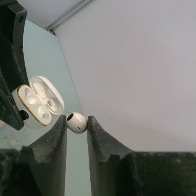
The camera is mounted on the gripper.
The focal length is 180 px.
the point at (167,128) camera range = 26.9 inches.
deeper of the white earbud at pixel (76,122) and the point at (41,13) = The point at (41,13).
depth to the point at (71,127) = 5.3 inches.
depth to the point at (104,67) = 31.8 inches.
camera depth of the point at (111,122) = 30.6 inches.
the point at (161,48) depth estimate = 28.1 inches.
viewer distance to the point at (36,43) = 28.3 inches.
